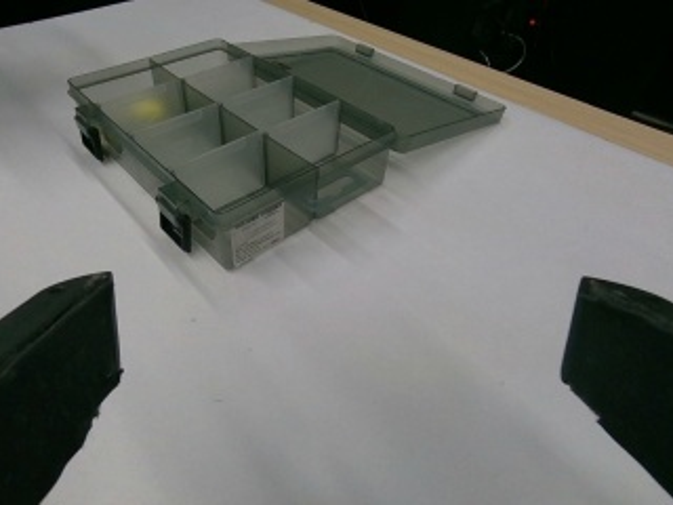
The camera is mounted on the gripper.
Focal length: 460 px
the point at (43,301) vs the point at (177,120) farther - the point at (177,120)
deeper of the point at (245,215) and the point at (522,137) - the point at (522,137)
depth of the point at (362,150) - 26.9 cm
deeper object, the point at (95,285) vs the point at (276,335) - the point at (276,335)
the point at (43,301) to the point at (177,120) straight line - 23.4 cm
true distance the point at (245,215) to the point at (522,137) - 24.3 cm
